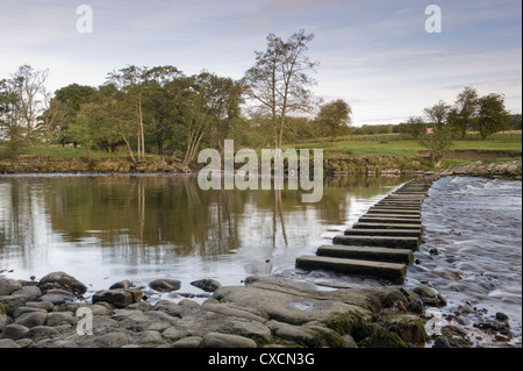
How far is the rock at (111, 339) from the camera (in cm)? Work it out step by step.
Edges: (94, 339), (129, 339)
True size: about 30.3 cm
Size in the image = 129 - 94 = 35 px
Focal length: about 400 px
Depth = focal length * true size / size in the image = 400 * 30.3 / 35 = 346.3 cm
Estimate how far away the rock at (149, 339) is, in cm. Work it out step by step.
Edges: (137, 339), (163, 339)
True size: about 22.6 cm
Size in the image = 163 - 137 = 26 px
Depth = focal length * true size / size in the image = 400 * 22.6 / 26 = 347.7 cm
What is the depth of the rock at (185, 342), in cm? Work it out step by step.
Edges: (173, 342), (201, 342)
True size: about 24.1 cm
Size in the image = 201 - 173 = 28 px
Depth = focal length * true size / size in the image = 400 * 24.1 / 28 = 344.3 cm
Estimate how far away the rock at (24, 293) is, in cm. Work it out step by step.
Edges: (11, 294), (41, 294)
True size: about 37.3 cm
Size in the image = 41 - 11 = 30 px
Depth = focal length * true size / size in the image = 400 * 37.3 / 30 = 497.3 cm
